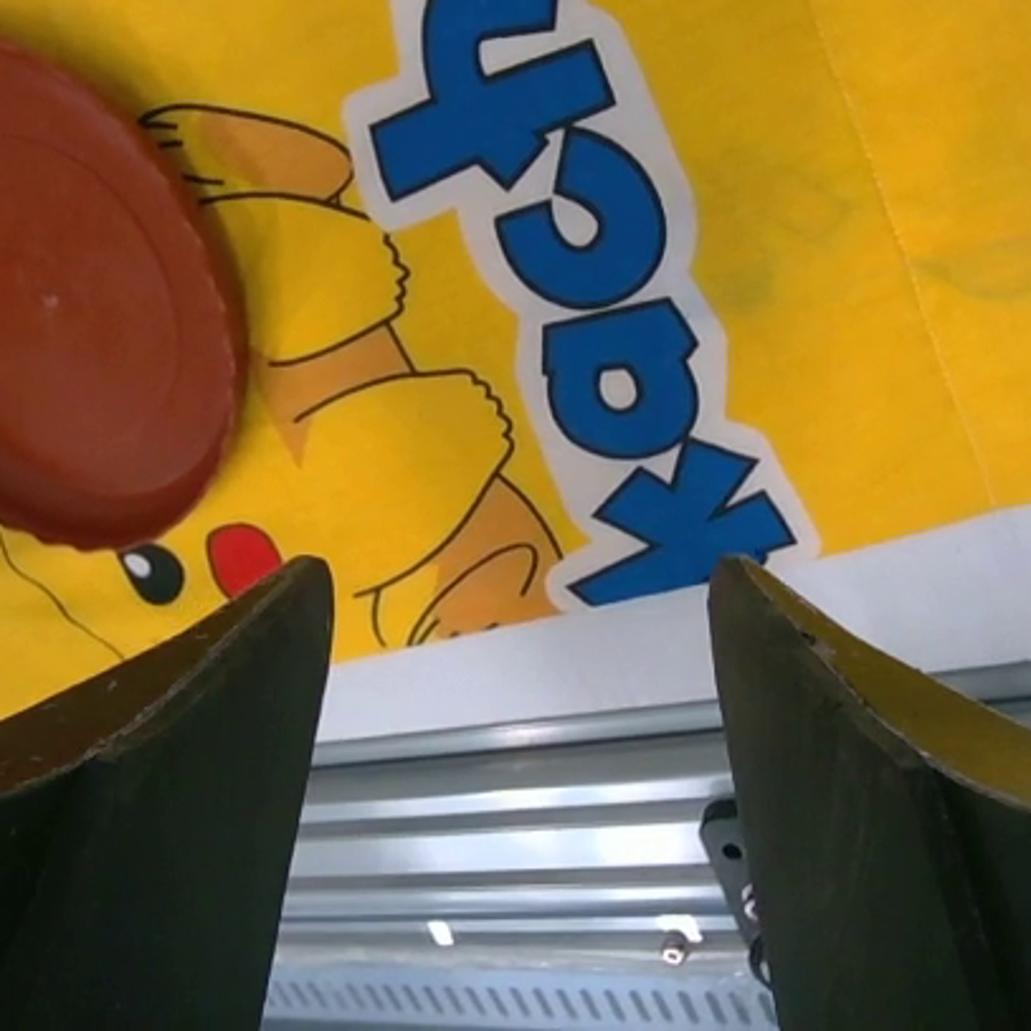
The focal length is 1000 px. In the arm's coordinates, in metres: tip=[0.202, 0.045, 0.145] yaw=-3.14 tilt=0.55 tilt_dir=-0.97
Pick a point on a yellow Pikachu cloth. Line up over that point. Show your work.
Yellow Pikachu cloth: pixel (639, 155)
Spot straight below the gripper: (688, 312)
Gap right in the image ≈ -0.015 m
Gap up in the image ≈ 0.040 m
Image right, in the arm's axes = (cos(yaw), sin(yaw)) = (cos(-3.14), sin(-3.14)) = (-1.000, -0.002)
Image up, in the arm's axes = (-sin(yaw), cos(yaw)) = (0.002, -1.000)
Move = gap right * image right + gap up * image up = -0.015 * (-1.000, -0.002) + 0.040 * (0.002, -1.000) = (0.015, -0.040) m
Target = tip + move = (0.202, 0.045) + (0.015, -0.040) = (0.217, 0.005) m
Distance to move = sqrt(0.015^2 + (-0.040)^2) = 0.043 m
Lined up before moving (within 0.02 m)? 0.043 >= 0.02, so no
